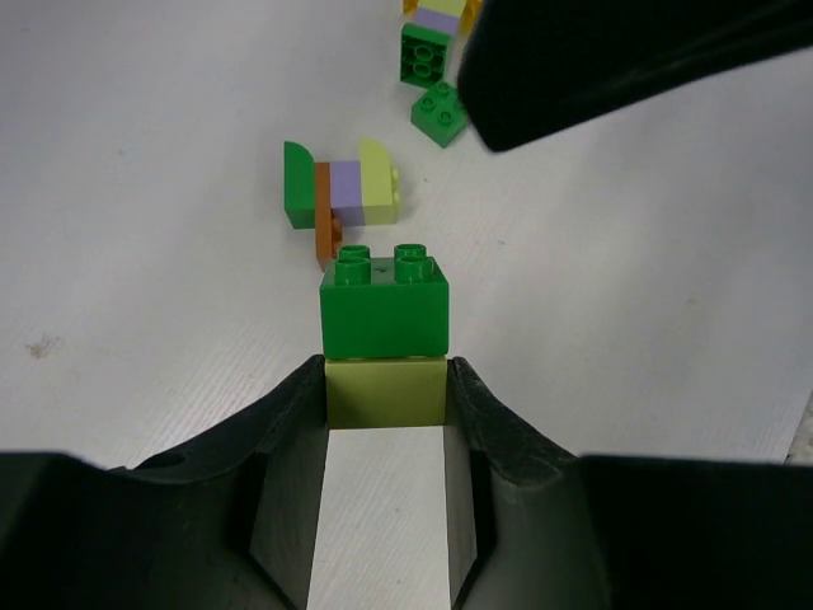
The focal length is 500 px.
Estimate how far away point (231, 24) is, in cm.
36.5
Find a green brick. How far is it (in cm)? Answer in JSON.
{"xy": [385, 305], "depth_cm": 11.9}
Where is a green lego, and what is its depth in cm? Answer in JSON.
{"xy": [438, 113], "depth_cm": 32.9}
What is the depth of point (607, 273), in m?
0.330
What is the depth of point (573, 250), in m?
0.333
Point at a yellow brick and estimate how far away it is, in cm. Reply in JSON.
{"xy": [399, 393], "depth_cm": 12.6}
